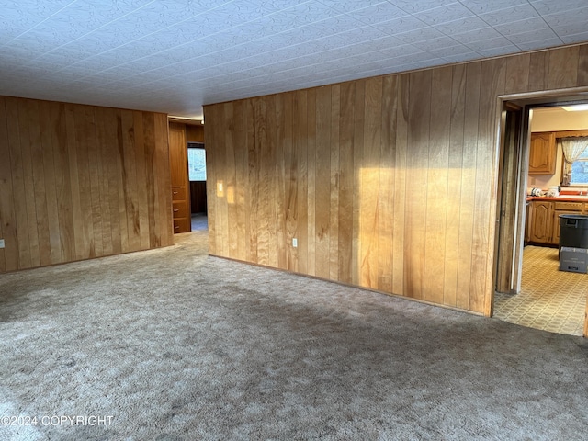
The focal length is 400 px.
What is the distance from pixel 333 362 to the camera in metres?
2.79

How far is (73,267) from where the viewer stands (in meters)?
5.57

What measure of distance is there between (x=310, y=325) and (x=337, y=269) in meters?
1.37

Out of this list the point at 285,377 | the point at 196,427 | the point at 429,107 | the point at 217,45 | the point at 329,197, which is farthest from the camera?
the point at 329,197

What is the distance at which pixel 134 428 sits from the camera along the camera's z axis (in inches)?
82.3

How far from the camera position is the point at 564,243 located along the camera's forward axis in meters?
5.55

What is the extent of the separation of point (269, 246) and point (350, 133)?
1.93m

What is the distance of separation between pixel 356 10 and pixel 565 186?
21.9ft

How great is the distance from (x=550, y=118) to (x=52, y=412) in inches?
325

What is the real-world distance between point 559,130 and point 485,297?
16.6ft

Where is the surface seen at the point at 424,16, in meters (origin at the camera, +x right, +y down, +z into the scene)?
(0.83, -1.28, 2.53)

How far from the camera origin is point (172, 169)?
8242 mm

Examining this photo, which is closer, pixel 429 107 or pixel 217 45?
pixel 217 45

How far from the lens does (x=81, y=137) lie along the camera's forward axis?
5.87 metres

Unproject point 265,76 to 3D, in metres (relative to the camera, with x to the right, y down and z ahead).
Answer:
(-0.30, -1.48, 4.14)

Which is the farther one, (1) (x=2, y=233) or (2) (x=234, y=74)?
(1) (x=2, y=233)

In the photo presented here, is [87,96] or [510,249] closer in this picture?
[510,249]

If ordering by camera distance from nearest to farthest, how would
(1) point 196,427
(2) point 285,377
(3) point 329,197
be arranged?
(1) point 196,427 → (2) point 285,377 → (3) point 329,197

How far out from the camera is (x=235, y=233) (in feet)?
19.4

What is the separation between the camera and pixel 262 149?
17.5 feet

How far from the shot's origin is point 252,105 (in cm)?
536

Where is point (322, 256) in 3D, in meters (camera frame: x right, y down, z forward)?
(0.34, 0.44, 4.87)

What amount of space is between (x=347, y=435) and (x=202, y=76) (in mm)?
3519
